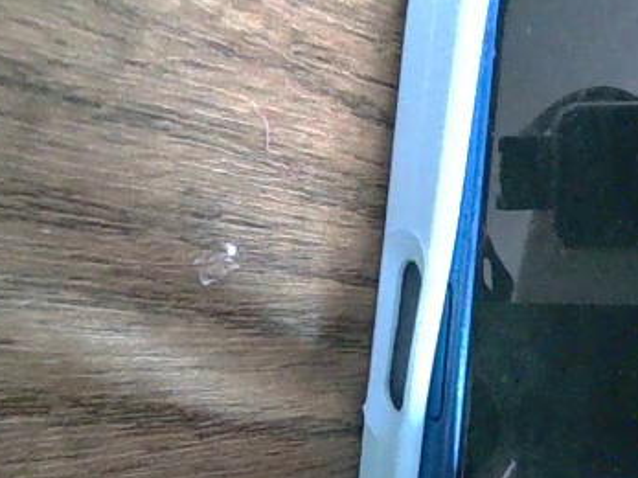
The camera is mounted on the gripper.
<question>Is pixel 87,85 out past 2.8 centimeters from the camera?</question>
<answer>Yes.</answer>
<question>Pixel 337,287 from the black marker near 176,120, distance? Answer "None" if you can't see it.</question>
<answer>None</answer>
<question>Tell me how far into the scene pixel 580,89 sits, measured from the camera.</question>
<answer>Estimated at 8.8 centimeters.</answer>
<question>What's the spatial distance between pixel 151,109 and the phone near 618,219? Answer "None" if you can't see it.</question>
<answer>Somewhere around 6.3 centimeters.</answer>
